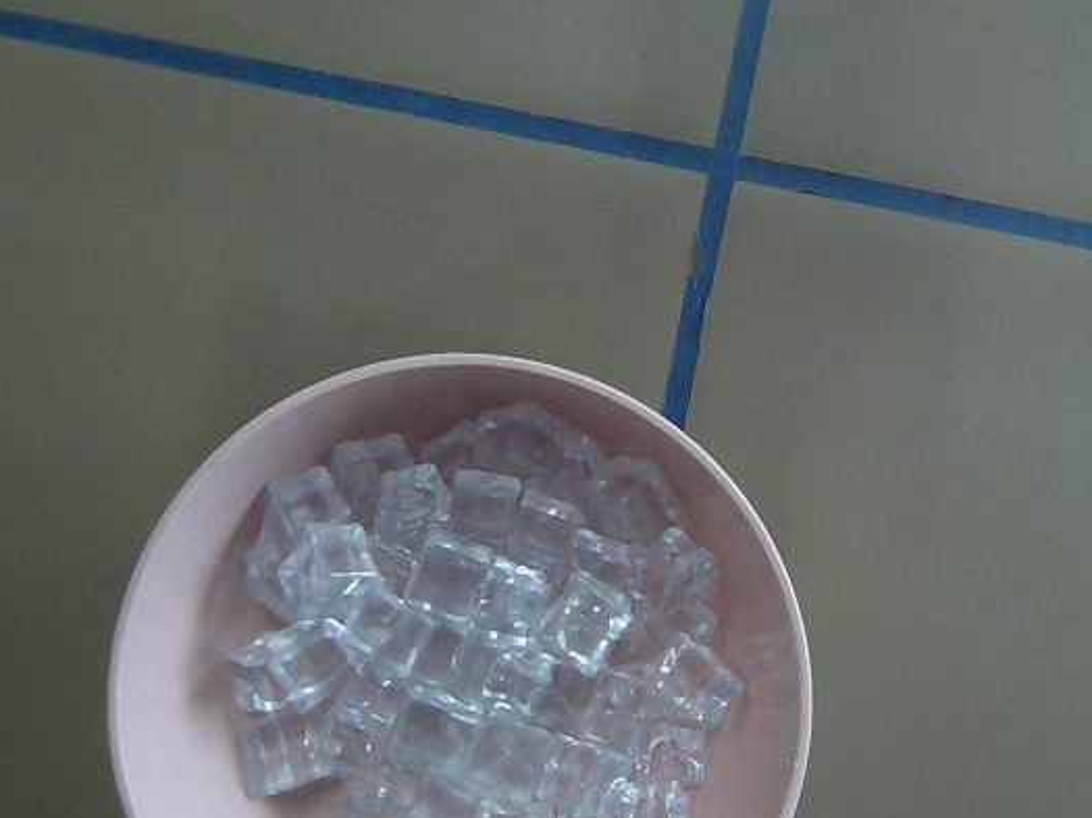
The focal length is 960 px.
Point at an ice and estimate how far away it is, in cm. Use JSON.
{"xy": [360, 463], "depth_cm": 32.2}
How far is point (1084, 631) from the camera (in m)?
0.38
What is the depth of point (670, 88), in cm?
37.7
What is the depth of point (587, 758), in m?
0.32
